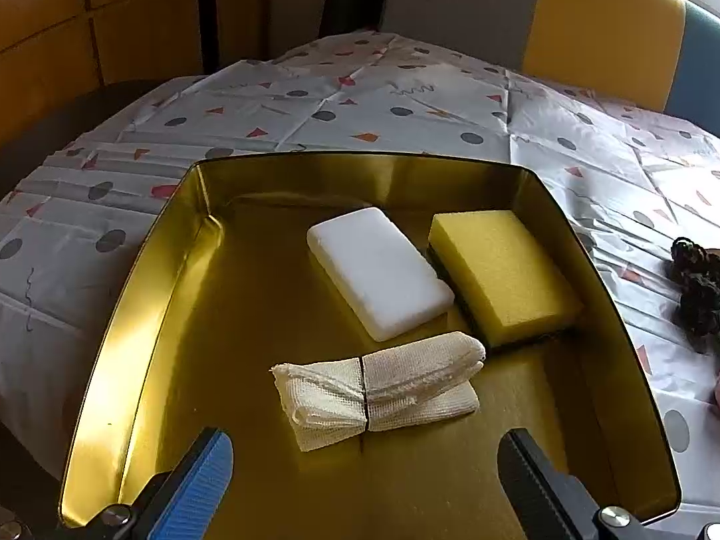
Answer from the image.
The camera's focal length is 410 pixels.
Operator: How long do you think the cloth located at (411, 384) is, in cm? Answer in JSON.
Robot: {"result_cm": 9.7}
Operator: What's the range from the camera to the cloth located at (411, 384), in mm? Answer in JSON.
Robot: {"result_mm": 199}
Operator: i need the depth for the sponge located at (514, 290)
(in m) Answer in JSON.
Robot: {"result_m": 0.237}
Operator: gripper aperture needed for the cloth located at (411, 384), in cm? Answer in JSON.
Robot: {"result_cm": 4.2}
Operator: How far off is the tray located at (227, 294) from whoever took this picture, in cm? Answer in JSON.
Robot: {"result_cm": 26.9}
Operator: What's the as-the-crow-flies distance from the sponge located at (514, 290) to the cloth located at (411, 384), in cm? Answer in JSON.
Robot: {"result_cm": 9.2}
